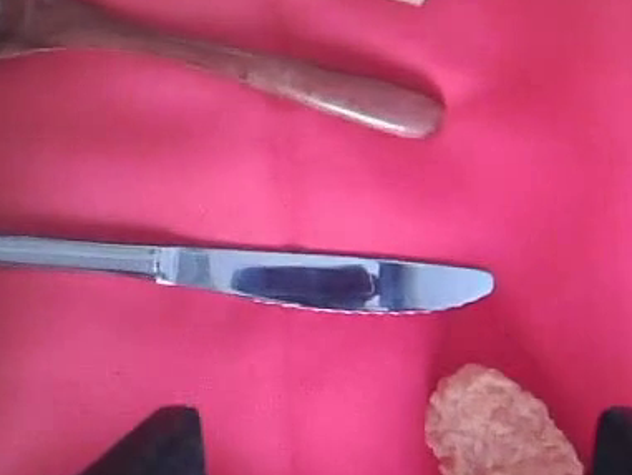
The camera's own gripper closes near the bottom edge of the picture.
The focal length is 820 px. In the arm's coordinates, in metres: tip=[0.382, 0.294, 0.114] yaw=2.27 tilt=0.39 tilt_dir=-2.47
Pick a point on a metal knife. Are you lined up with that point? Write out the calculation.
Metal knife: pixel (307, 279)
Going straight down, the gripper lands at: (385, 364)
Error right in the picture: about -0.024 m
Error up in the picture: about 0.026 m
Picture right, in the arm's axes = (cos(yaw), sin(yaw)) = (cos(2.27), sin(2.27)) = (-0.644, 0.765)
Picture up, in the arm's axes = (-sin(yaw), cos(yaw)) = (-0.765, -0.644)
Move = error right * picture right + error up * picture up = -0.024 * (-0.644, 0.765) + 0.026 * (-0.765, -0.644) = (-0.004, -0.035) m
Target = tip + move = (0.382, 0.294) + (-0.004, -0.035) = (0.378, 0.259) m
Distance to move = sqrt((-0.004)^2 + (-0.035)^2) = 0.035 m
Lined up (within 0.02 m)? 0.035 >= 0.02, so no
